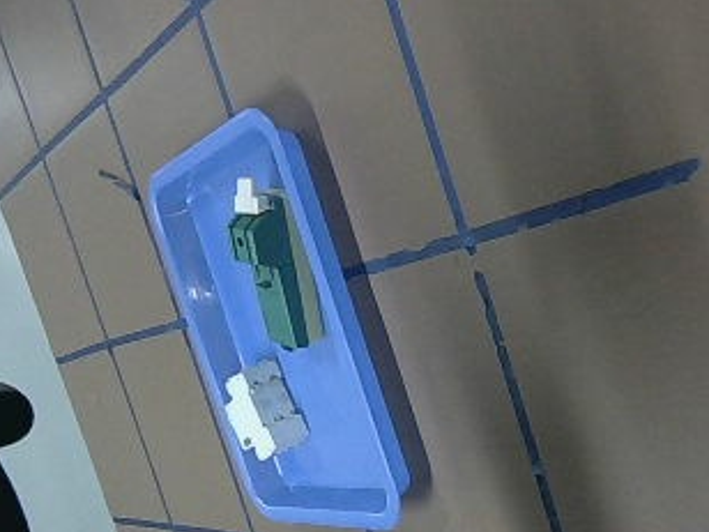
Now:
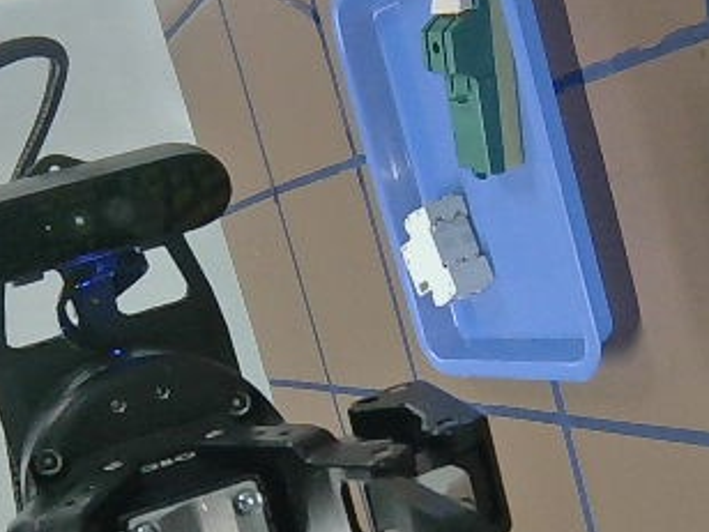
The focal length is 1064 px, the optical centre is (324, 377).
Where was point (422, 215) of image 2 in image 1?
[240, 379]
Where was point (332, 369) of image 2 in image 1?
[173, 509]
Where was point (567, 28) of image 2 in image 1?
[350, 229]
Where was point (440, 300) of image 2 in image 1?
[263, 454]
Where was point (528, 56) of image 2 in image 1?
[319, 251]
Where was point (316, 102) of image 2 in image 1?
[142, 269]
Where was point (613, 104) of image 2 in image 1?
[392, 294]
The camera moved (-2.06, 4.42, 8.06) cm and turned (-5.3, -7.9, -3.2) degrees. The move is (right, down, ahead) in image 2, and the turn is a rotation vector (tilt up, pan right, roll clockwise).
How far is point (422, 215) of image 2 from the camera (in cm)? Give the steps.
In image 1: (240, 379)
Lens distortion: small
Corrected for the turn = (240, 379) rotated by (5.3, 7.9, 3.2) degrees = (390, 280)
Shift in y = 280 - 215 = 65 px
Pixels from centre = 280 - 377 = -97 px
Depth = (focal length * move down - pixels from centre * move ahead) / shift = (1064 * 4.42 - (-97) * 8.06) / 65 = (4702.88 - (-781.82)) / 65 = 5484.7 / 65 = 84.4 cm
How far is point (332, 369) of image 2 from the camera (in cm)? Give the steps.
In image 1: (173, 509)
Lens distortion: small
Corrected for the turn = (173, 509) rotated by (5.3, 7.9, 3.2) degrees = (317, 405)
Shift in y = 405 - 369 = 36 px
Pixels from centre = 405 - 377 = 28 px
Depth = (focal length * move down - pixels from centre * move ahead) / shift = (1064 * 4.42 - 28 * 8.06) / 36 = (4702.88 - 225.68) / 36 = 4477.2 / 36 = 124.4 cm
